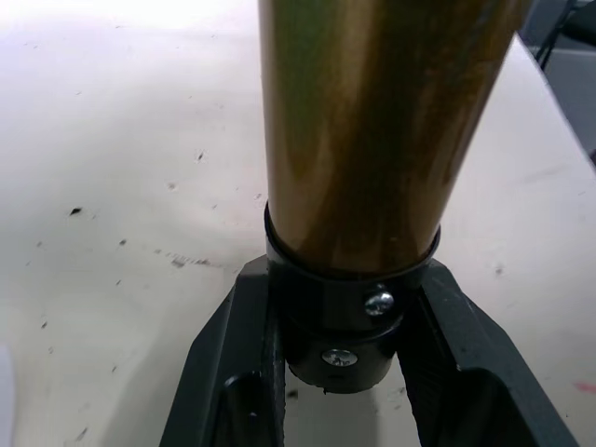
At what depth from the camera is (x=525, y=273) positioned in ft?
0.41

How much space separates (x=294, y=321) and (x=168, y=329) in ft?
0.18

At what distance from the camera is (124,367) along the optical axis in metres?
0.10

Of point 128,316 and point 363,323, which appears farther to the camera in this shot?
point 128,316

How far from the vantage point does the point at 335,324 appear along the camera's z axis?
0.07m

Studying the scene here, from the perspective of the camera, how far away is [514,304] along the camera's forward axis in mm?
116

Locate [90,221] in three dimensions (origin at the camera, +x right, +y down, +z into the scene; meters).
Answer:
(-0.079, 0.000, 0.139)

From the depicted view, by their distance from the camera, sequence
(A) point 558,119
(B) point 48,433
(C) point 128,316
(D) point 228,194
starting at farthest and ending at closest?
(A) point 558,119, (D) point 228,194, (C) point 128,316, (B) point 48,433

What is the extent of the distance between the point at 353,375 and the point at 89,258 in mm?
100

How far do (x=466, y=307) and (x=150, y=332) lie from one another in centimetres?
8.7

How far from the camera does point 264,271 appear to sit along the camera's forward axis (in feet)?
0.27

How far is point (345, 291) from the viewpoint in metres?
0.06

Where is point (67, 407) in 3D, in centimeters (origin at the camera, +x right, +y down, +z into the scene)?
(-6.0, 4.9, 9.5)

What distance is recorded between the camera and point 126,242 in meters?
0.13

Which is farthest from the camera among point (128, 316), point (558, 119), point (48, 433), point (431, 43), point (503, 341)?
point (558, 119)

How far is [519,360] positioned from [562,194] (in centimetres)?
12.5

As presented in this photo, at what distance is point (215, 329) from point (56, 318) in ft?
0.24

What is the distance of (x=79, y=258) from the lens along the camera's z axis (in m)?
0.13

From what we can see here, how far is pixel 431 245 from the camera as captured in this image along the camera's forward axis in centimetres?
6.4

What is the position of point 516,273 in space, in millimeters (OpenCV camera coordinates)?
(75, 18, 124)

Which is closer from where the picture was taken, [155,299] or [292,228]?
[292,228]

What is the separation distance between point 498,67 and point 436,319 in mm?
41

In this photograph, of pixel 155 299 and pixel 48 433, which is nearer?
pixel 48 433
